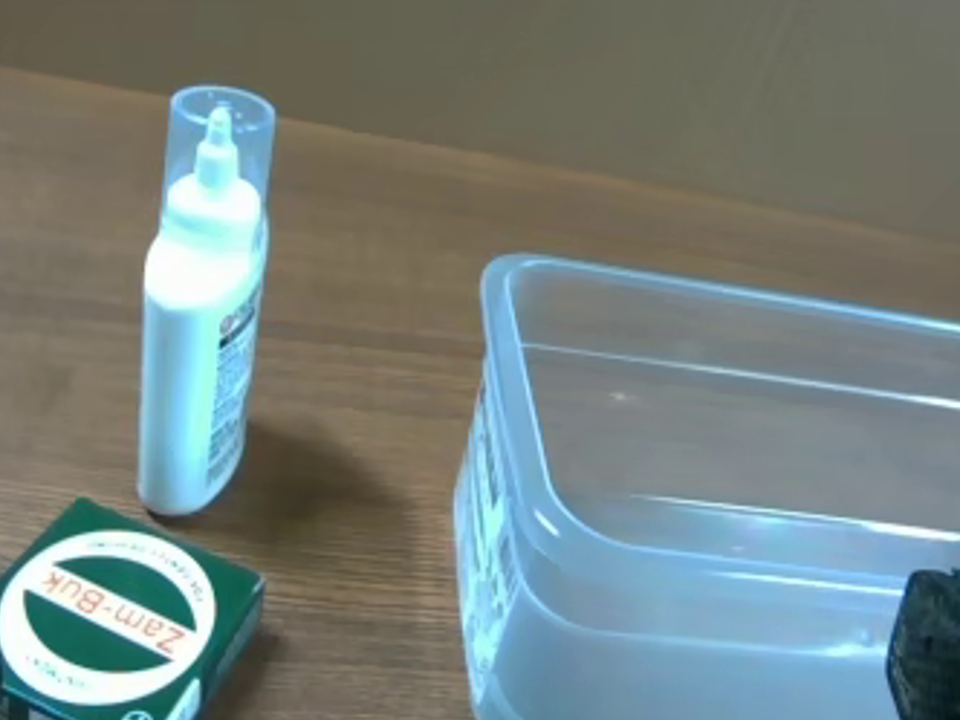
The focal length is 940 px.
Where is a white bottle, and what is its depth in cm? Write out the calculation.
Location: (203, 267)
Endpoints: (144, 303), (257, 314)
Span in the image = sqrt((257 - 144)^2 + (314 - 303)^2) = 114 px
Physical span: about 3.4 cm
Distance from the camera = focal length * physical span / span in the image = 940 * 3.4 / 114 = 28.0 cm
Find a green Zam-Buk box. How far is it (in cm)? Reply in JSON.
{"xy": [120, 605], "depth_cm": 25.2}
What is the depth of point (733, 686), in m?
0.24
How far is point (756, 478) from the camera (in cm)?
37.0
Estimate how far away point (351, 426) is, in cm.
37.0
